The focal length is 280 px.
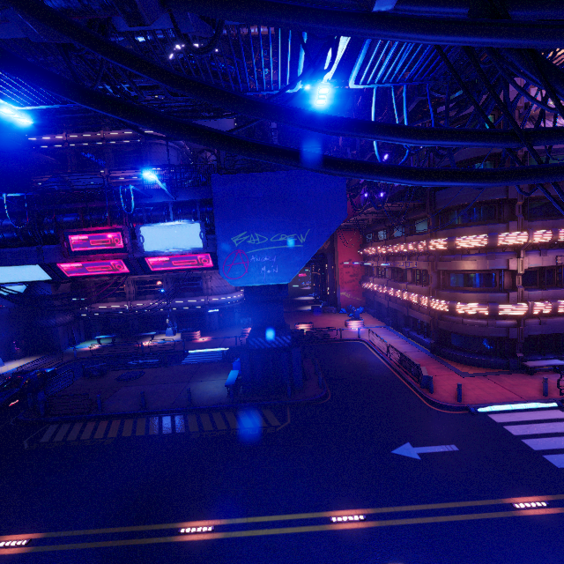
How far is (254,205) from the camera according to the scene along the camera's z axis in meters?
15.4

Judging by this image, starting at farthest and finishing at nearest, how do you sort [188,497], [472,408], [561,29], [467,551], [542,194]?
[542,194], [472,408], [188,497], [467,551], [561,29]

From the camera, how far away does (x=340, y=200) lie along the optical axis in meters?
15.5

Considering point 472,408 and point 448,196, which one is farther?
point 448,196

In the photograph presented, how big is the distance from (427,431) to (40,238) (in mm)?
22950

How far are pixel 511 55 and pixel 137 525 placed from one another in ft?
47.5

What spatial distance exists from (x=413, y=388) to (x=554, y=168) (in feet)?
62.0

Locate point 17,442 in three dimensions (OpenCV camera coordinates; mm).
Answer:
(-14306, 8688, 15234)

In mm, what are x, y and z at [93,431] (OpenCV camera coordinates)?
(-10566, 8388, 15836)

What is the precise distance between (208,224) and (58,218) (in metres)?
8.40

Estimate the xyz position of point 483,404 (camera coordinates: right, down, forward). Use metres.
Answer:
(11.06, 6.75, 15.49)

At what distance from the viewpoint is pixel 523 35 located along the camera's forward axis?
6.45ft

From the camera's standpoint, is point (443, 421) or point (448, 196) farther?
point (448, 196)

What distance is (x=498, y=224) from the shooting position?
1895 centimetres

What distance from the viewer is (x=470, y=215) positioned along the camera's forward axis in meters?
20.3

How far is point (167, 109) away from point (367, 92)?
2054 cm

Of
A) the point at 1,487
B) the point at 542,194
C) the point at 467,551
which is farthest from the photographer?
the point at 542,194

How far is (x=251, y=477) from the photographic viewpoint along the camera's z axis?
1168 cm

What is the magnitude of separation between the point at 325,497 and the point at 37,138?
165 ft

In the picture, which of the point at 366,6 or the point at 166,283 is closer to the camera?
the point at 366,6

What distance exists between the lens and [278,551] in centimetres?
864

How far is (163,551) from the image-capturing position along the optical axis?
888cm

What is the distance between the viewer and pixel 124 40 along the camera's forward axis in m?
36.3
